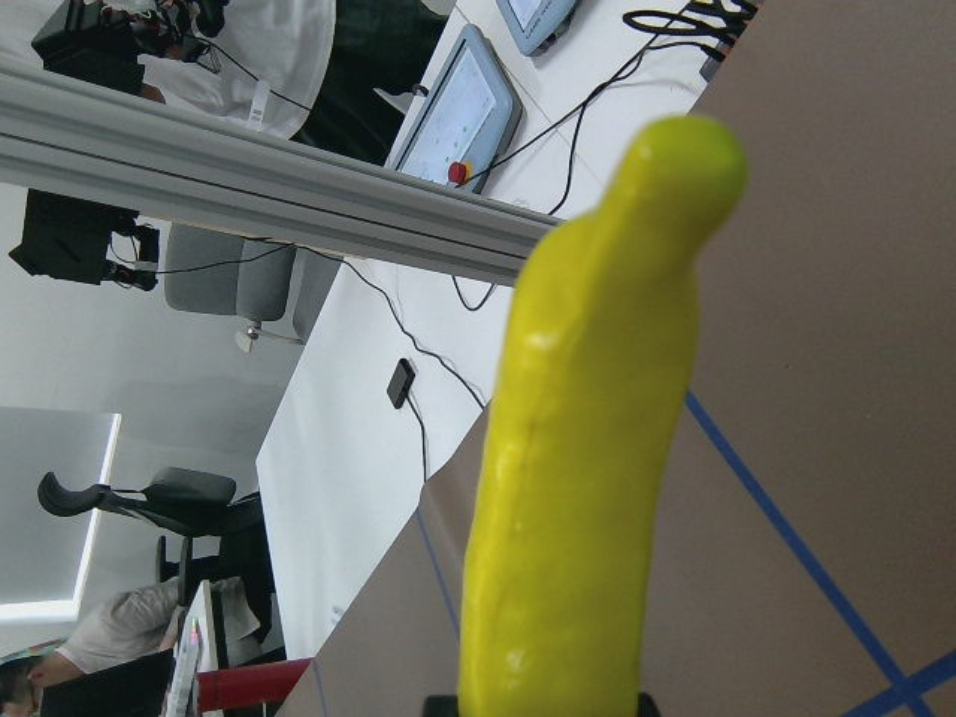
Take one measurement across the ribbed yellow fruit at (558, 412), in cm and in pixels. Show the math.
True size ≈ 3.5 cm
Opposite edges: (495, 399), (671, 435)
Size in pixels = √((671 - 495)² + (435 - 399)²) = 180 px
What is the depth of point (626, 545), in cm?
13.6
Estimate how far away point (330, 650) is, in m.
1.027
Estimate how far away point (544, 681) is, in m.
0.139
